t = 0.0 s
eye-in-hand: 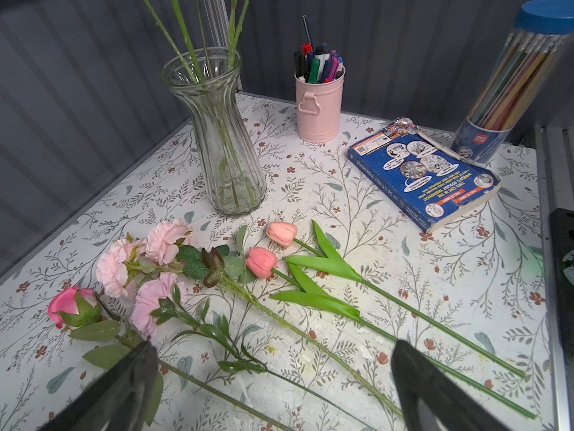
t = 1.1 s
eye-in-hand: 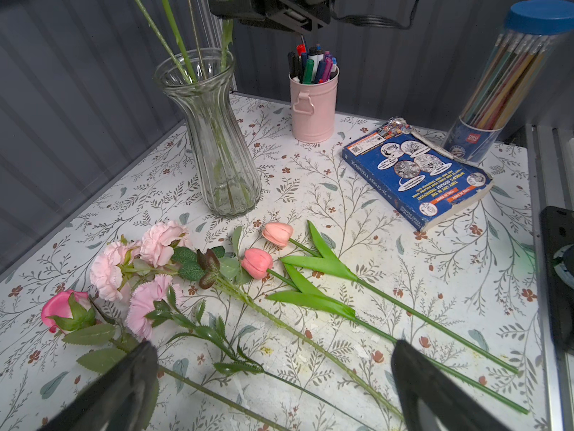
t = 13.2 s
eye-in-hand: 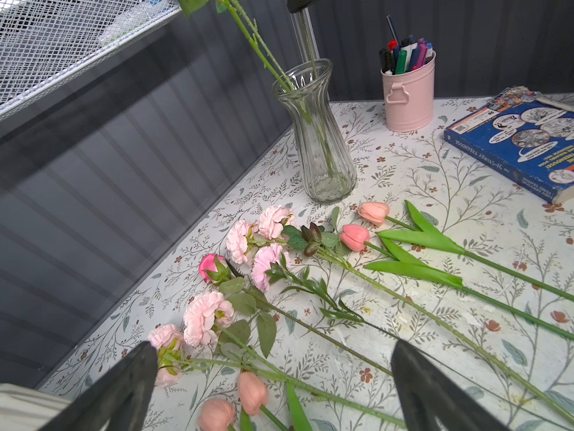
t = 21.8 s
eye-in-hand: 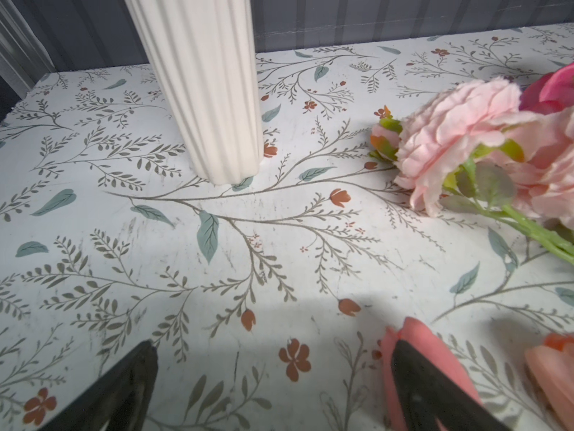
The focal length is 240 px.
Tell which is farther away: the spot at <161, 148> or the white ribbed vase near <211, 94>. It would be the spot at <161, 148>.
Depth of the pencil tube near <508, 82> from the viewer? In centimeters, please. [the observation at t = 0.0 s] Estimated at 33.7 cm.
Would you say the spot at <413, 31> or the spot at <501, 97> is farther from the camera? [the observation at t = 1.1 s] That would be the spot at <413, 31>.
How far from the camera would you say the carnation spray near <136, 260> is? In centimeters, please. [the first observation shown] 32.2 cm from the camera.
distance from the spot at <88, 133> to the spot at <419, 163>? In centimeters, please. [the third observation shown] Roughly 61.9 cm.
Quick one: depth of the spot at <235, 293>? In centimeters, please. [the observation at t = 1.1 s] Depth: 31.1 cm.
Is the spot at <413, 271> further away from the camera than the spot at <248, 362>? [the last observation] Yep
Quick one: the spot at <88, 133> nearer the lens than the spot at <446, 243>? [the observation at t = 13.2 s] Nope
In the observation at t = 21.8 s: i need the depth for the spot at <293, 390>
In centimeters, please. Its depth is about 11.6 cm.
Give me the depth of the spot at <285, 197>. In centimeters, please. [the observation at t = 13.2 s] 53.7 cm or so.
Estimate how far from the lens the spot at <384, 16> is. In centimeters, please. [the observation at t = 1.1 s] Approximately 46.7 cm.
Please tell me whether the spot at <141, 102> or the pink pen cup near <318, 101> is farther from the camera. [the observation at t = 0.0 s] The more distant is the spot at <141, 102>.
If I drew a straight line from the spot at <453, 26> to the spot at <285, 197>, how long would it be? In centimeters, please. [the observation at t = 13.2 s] My estimate is 47.4 cm.
